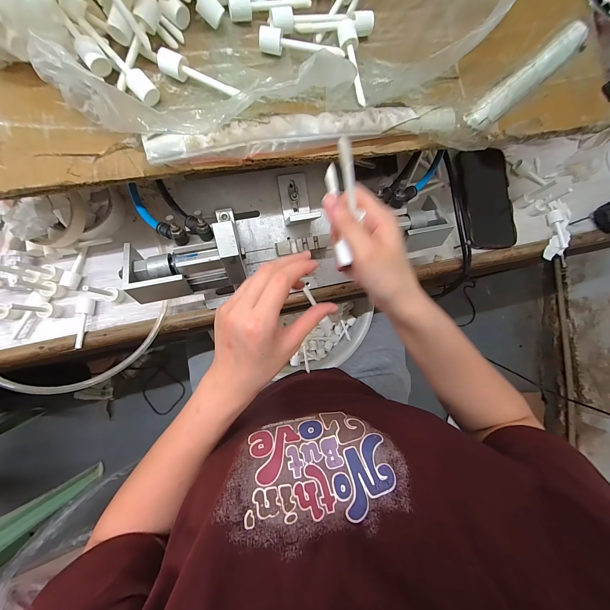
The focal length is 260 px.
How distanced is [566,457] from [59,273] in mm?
580

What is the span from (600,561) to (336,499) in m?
0.15

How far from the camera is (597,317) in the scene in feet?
3.53

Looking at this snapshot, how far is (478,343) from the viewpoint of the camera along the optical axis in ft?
4.49

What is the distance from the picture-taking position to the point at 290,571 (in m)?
0.15

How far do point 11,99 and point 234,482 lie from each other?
38.8 centimetres

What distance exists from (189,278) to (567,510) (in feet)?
1.19

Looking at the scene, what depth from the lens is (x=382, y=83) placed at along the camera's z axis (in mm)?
278

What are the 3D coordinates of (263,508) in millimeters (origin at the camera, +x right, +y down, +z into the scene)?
(-29, 141, 183)

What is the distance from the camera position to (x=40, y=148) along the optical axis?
24.0 cm

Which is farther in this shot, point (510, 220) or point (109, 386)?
point (109, 386)

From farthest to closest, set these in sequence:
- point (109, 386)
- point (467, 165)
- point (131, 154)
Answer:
point (109, 386) > point (467, 165) > point (131, 154)

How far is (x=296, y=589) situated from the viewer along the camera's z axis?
0.14 meters

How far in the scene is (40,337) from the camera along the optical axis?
1.166 ft

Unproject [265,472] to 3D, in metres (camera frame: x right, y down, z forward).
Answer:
(-0.030, 0.128, 0.202)

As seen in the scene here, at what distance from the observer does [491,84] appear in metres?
0.28

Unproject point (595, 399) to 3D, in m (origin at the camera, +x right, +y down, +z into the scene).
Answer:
(1.142, 0.371, 1.037)

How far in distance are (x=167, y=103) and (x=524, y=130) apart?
1.225 ft

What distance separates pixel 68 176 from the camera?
23.7 centimetres

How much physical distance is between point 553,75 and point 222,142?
0.36 metres

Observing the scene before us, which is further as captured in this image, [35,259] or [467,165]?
[467,165]

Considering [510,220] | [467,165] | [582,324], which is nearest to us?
[510,220]

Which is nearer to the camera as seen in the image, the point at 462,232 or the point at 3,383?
the point at 3,383
